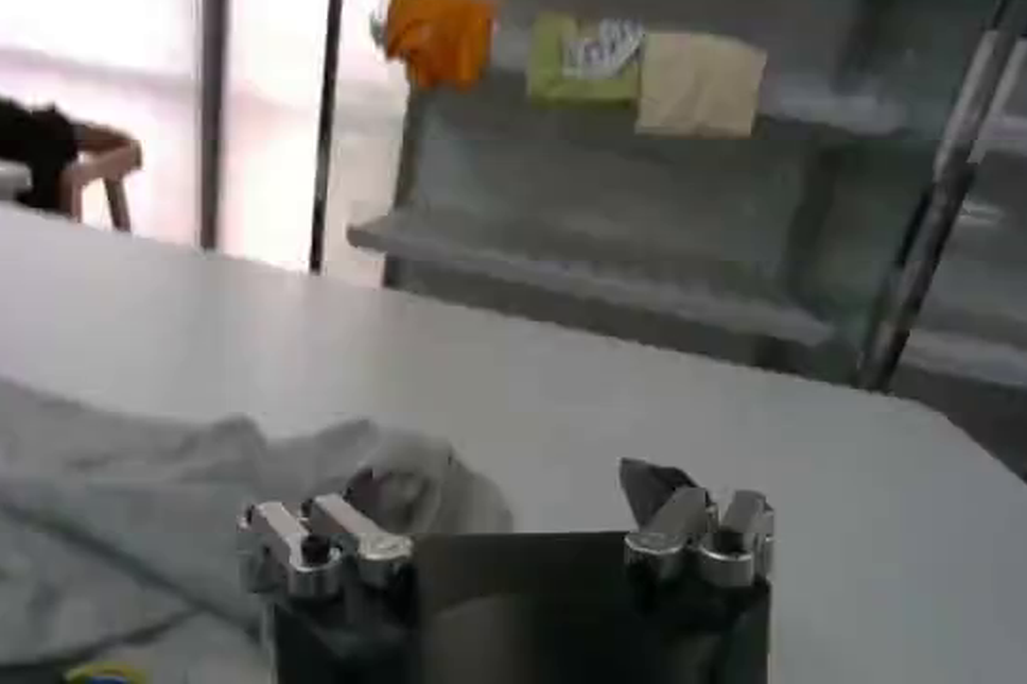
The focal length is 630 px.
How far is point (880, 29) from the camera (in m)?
1.227
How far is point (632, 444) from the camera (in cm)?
43.2
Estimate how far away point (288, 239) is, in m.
1.921
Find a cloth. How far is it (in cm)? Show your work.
Location: (702, 68)
Edge pixels: (641, 80), (758, 90)
Apparent size = √((758 - 641)² + (90 - 80)²) = 117 px
Actual size ≈ 19.0 cm
Distance = focal length · actual size / apparent size = 630 · 19.0 / 117 = 102.3 cm
